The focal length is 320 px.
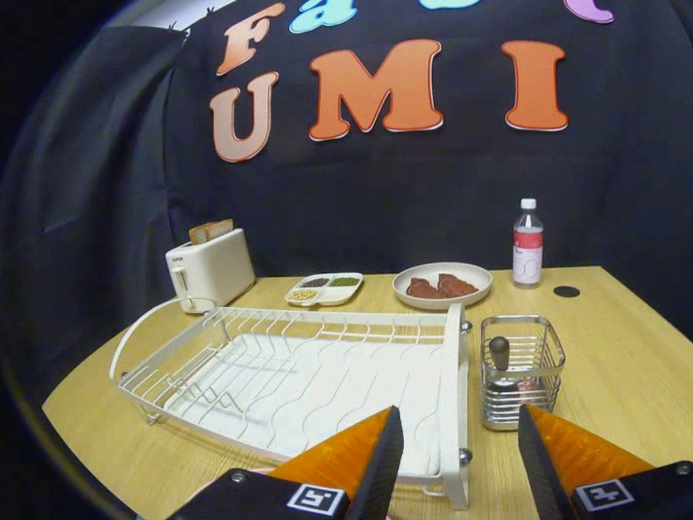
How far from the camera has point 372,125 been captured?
2.339 ft

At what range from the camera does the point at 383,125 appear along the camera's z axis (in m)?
0.704

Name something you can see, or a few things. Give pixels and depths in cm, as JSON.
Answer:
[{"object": "tabletop", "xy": [664, 375], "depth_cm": 20.5}, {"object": "dish rack", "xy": [288, 375], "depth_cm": 38.5}, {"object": "toaster", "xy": [209, 271], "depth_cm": 63.1}, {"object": "basket", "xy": [521, 370], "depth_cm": 20.3}]

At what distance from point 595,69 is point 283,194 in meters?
0.869

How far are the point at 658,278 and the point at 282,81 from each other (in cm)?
117.7

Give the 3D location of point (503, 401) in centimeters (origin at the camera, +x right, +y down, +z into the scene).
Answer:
(12.1, 13.5, 22.0)

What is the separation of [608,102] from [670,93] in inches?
8.39

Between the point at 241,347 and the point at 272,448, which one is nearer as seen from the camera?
the point at 272,448

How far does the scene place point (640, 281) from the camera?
0.562m

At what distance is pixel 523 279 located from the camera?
1.747 ft

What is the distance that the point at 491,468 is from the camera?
0.192 metres

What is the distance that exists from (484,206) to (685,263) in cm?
56.3

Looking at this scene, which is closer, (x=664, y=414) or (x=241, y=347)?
(x=664, y=414)

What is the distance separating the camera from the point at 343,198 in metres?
0.793

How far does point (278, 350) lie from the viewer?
44.9 cm

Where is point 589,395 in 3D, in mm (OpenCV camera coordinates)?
(234, 161, 232)

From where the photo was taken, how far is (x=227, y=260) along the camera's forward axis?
691mm

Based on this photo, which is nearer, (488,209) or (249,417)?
(249,417)
